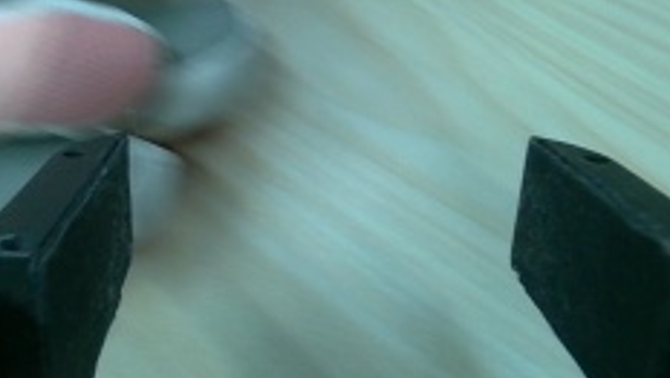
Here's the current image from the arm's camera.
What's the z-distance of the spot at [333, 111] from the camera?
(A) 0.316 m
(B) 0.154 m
B
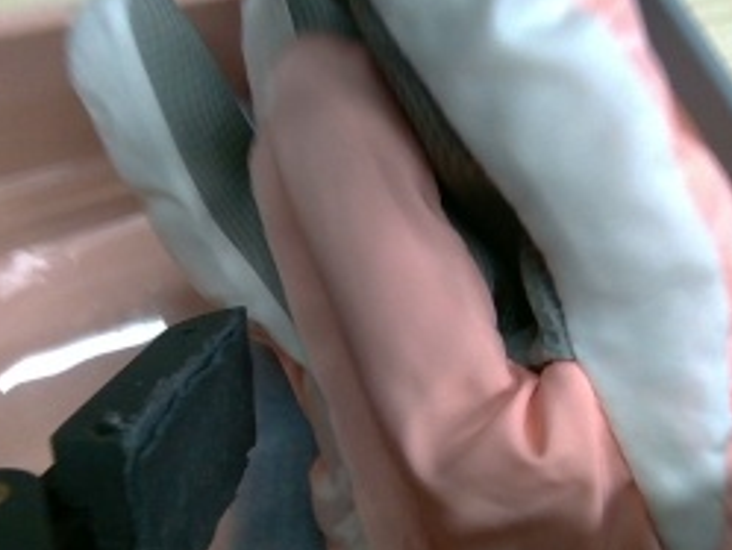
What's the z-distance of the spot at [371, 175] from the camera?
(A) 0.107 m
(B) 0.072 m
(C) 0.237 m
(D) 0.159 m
B
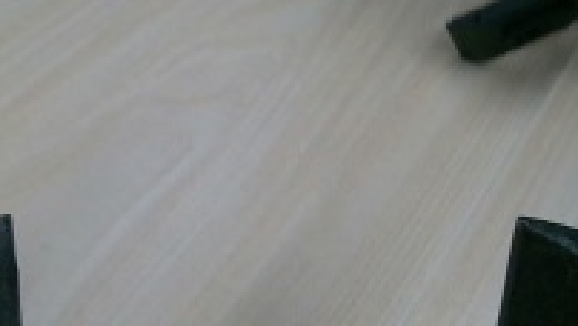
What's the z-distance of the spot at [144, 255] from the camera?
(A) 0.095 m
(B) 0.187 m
B
